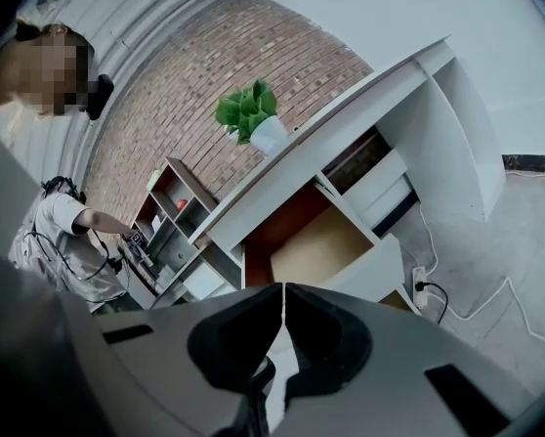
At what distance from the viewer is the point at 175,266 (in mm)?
1112

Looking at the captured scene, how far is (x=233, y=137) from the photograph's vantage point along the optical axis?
596 millimetres

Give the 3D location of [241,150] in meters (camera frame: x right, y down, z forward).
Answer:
(-0.194, -0.418, 0.847)

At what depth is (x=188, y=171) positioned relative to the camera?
90.3cm

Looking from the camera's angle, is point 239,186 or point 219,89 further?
point 219,89

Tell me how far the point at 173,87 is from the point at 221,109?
1.051 m

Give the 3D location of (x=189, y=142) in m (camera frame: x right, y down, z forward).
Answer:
(-0.568, -0.504, 0.862)

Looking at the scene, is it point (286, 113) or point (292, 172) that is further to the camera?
point (286, 113)

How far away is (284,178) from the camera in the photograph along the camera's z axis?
0.324 meters

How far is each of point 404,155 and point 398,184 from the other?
239 mm

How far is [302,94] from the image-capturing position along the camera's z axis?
28.34 inches

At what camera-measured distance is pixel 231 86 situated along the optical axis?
2.436ft

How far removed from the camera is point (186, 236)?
87.7 cm

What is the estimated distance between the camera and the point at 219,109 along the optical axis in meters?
0.306

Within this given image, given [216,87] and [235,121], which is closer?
[235,121]

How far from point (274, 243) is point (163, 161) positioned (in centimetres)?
104.4

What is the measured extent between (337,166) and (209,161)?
0.806 meters
